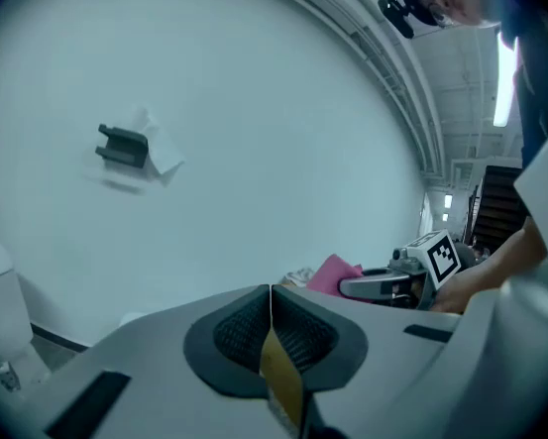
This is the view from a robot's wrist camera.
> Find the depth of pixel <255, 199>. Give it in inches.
24.4 in
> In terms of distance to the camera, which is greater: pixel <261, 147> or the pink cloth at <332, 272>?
pixel <261, 147>
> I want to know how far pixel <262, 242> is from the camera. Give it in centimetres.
67.3 cm
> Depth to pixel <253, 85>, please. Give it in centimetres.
51.0 cm
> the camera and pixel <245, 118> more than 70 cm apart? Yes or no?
no
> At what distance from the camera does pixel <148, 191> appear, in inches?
16.4 in
